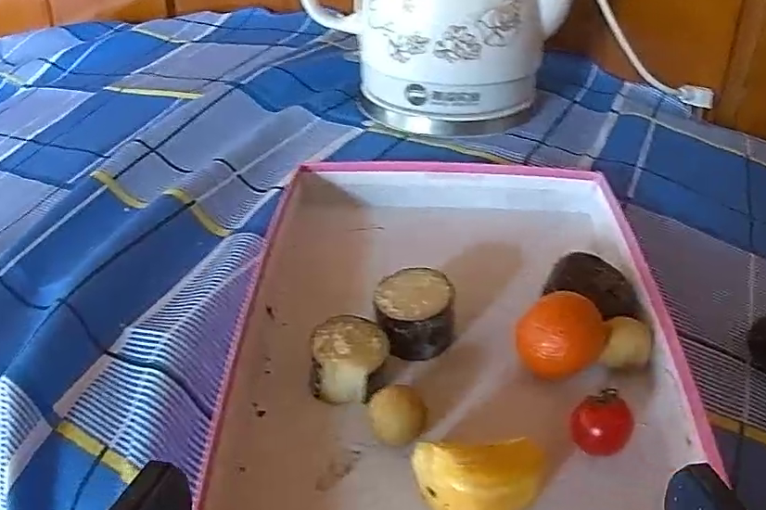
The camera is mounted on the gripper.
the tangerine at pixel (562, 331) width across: 4.0 cm
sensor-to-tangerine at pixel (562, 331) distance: 23.4 cm
